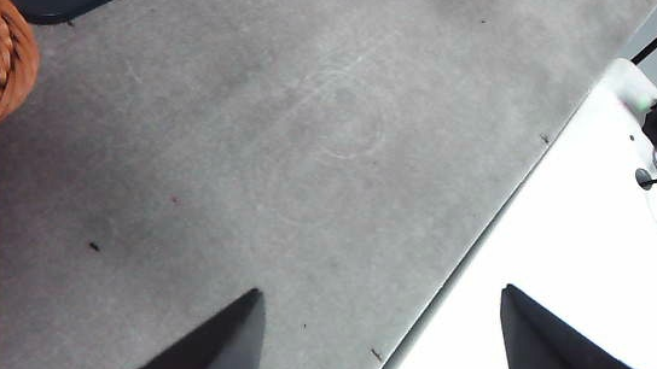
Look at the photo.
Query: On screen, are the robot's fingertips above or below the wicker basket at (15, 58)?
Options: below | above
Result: below
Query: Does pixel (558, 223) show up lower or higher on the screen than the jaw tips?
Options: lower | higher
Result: higher
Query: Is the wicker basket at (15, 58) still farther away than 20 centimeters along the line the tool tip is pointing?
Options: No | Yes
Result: No
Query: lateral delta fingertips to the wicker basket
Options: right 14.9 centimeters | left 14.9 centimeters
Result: left 14.9 centimeters
